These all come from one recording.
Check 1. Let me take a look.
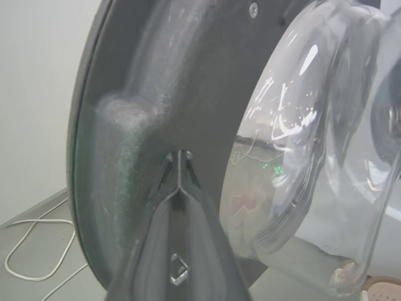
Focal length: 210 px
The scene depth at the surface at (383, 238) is 498 mm.
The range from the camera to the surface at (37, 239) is 699 mm.
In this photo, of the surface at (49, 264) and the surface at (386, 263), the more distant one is the surface at (49, 264).
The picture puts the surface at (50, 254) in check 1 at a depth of 653 mm.
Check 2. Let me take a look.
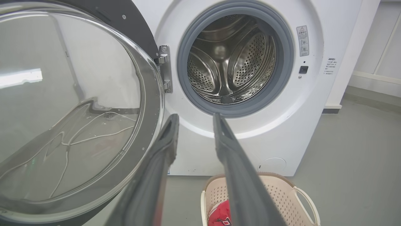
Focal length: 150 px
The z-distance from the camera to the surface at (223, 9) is 385 mm.
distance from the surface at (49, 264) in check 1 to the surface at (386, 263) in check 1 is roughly 952 mm
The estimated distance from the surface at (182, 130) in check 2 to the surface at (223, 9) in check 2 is 377 mm.
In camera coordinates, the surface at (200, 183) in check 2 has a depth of 647 mm.
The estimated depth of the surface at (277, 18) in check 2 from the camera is 389 mm.
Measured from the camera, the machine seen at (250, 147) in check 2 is 570 mm away.
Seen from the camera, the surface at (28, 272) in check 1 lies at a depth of 600 mm.
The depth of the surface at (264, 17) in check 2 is 388 mm.
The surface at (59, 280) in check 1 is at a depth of 584 mm.
